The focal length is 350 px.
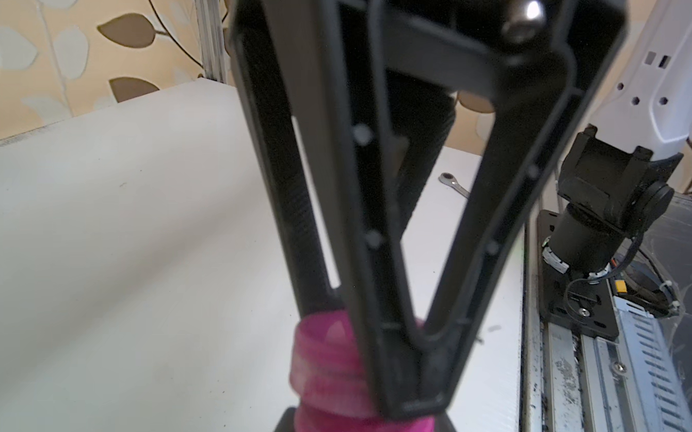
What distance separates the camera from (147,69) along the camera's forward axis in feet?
2.310

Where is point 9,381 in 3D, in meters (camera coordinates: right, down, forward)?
(-0.233, 0.108, 0.249)

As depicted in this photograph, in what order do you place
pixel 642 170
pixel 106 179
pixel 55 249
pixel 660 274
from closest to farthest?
pixel 642 170
pixel 55 249
pixel 660 274
pixel 106 179

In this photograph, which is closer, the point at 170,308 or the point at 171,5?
the point at 170,308

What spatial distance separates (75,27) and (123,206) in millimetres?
354

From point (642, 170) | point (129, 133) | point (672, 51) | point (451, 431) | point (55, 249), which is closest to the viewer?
point (451, 431)

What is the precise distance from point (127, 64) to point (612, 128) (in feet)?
2.486

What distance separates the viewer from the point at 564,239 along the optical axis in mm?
361

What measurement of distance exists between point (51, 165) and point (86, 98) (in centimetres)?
20.2

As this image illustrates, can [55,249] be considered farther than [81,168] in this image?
No

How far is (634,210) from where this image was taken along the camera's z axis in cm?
30.0

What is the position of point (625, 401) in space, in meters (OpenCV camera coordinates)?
(0.230, 0.143, 0.264)

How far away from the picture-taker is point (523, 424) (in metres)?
0.253

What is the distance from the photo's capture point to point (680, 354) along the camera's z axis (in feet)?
0.988

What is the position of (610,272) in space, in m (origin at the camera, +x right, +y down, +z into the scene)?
(0.285, 0.058, 0.352)

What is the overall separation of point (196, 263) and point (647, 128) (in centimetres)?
41.5

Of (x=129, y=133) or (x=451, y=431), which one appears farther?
(x=129, y=133)

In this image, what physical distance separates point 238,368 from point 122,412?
0.076 meters

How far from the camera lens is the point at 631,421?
0.825 feet

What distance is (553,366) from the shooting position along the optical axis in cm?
28.6

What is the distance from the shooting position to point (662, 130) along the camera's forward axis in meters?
0.263

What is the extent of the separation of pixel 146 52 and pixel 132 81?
5.9 cm

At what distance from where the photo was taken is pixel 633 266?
1.253 feet
